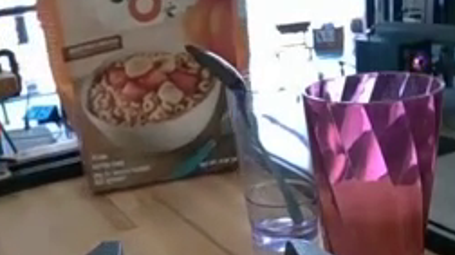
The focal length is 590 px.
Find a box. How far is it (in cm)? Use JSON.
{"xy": [134, 0], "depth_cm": 65.2}
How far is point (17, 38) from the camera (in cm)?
435.9
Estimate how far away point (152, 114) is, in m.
0.701
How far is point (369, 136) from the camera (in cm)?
36.3
